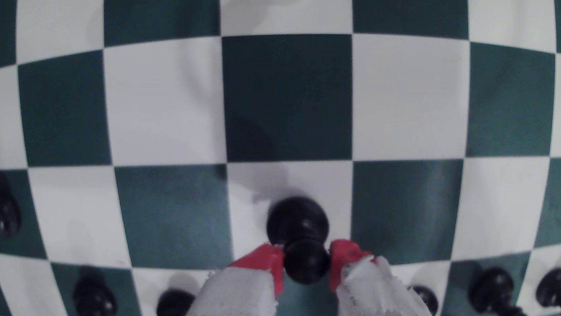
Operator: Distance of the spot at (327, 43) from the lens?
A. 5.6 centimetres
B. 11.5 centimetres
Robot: B
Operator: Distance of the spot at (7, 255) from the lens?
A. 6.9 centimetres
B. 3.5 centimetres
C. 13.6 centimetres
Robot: C
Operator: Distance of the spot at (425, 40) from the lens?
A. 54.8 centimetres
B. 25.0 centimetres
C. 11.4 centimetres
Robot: C
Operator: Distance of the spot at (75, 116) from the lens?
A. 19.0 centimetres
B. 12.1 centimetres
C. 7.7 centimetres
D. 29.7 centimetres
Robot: B
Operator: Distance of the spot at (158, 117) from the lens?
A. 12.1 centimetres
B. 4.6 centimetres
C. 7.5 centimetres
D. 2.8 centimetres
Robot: A
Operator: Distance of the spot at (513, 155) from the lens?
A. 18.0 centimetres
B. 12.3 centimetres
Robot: B
